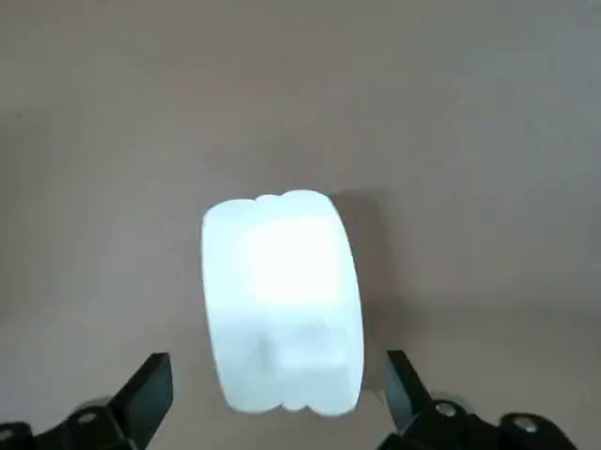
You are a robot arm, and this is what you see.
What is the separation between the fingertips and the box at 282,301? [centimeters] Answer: Roughly 10.6 centimeters
